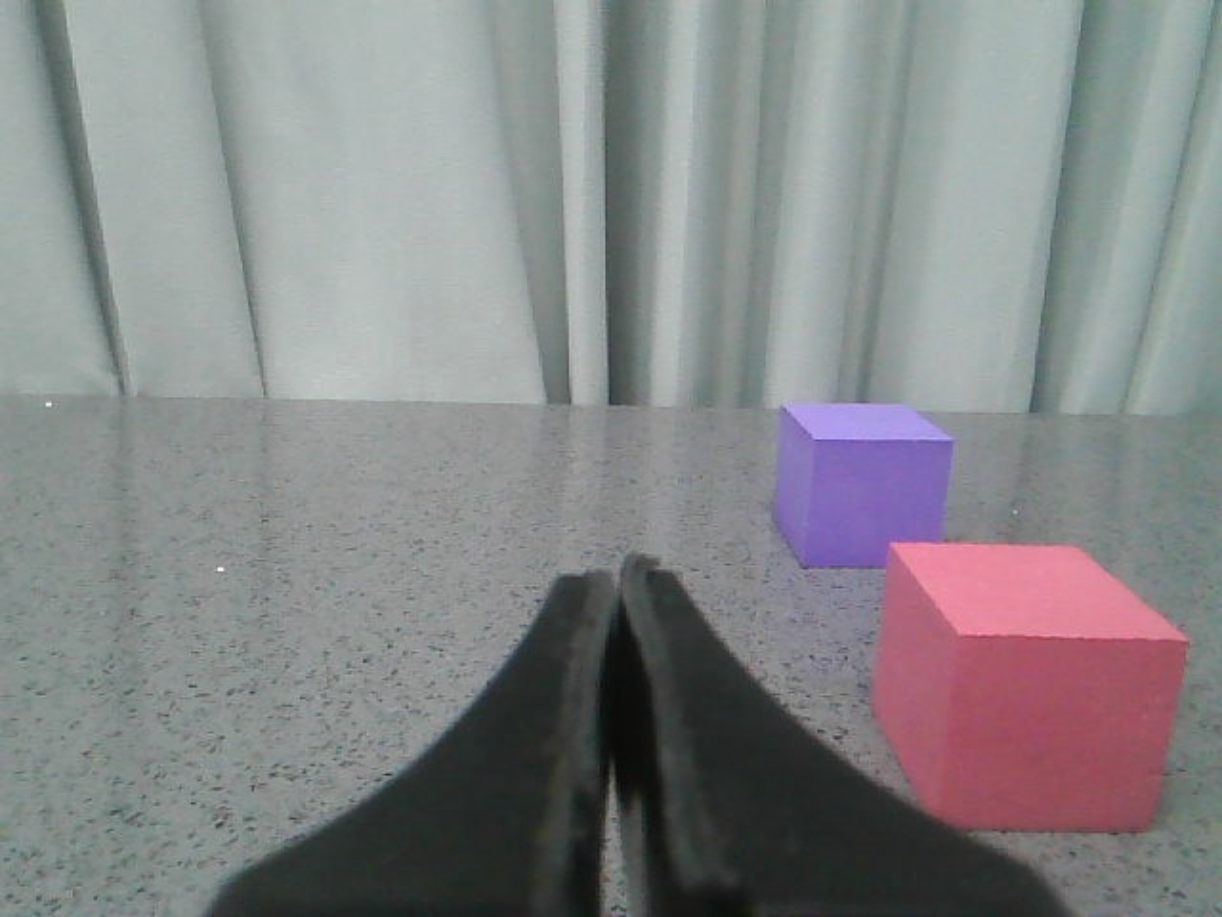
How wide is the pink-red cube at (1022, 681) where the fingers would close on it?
3.4 in.
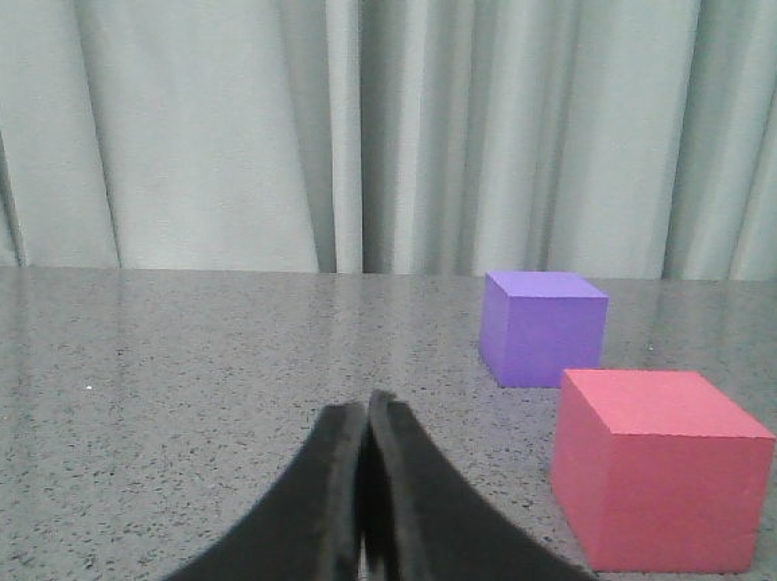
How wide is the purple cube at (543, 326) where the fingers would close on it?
3.2 in.
